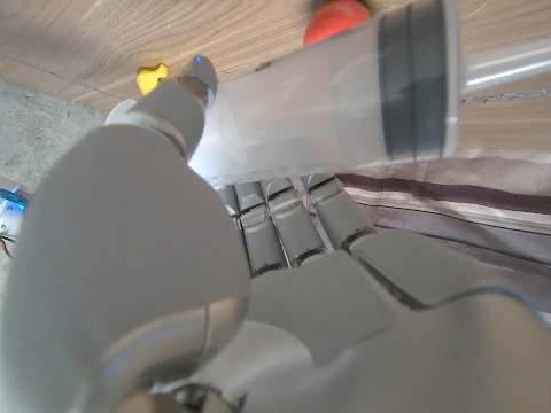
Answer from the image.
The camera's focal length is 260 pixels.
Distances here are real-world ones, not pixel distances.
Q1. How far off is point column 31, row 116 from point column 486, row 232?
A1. 110.7 centimeters.

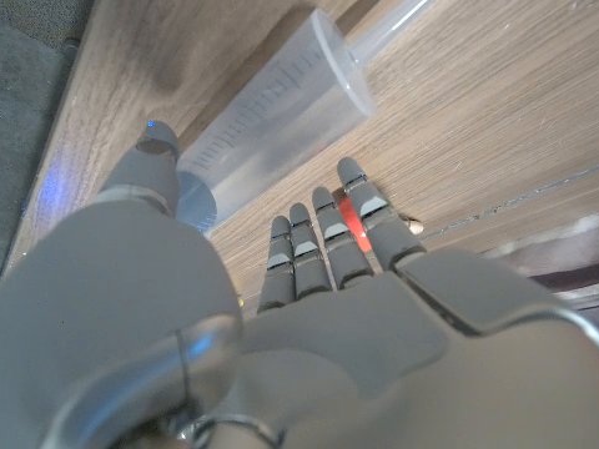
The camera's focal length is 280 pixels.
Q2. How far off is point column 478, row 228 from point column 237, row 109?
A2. 47.3 centimeters.

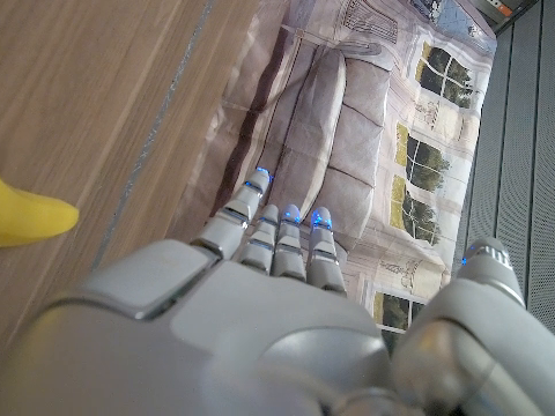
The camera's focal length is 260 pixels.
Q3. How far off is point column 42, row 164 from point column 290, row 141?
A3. 49.7 centimeters.

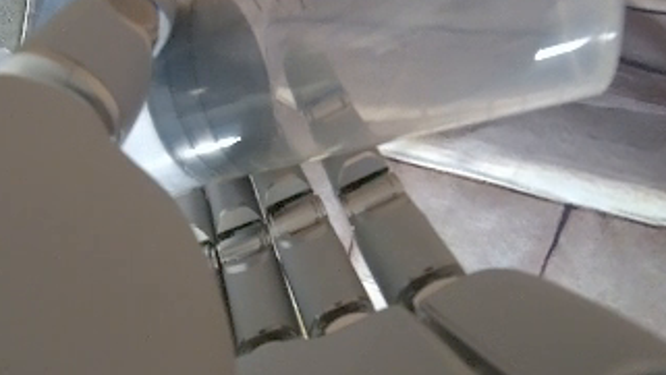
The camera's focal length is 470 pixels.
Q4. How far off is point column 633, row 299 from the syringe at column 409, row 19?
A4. 45.6 centimeters.

